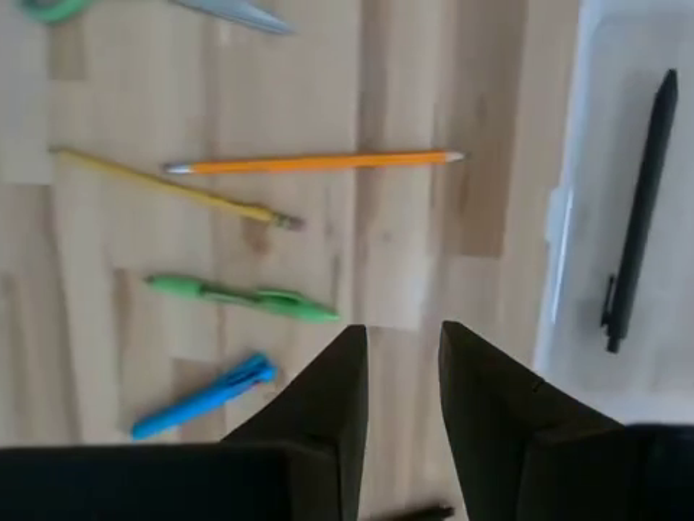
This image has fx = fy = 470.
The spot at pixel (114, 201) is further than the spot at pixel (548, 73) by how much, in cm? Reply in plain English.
Looks like 8.2 centimetres.
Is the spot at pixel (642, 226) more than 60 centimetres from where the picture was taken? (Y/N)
N
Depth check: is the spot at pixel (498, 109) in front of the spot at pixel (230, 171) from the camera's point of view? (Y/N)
Y
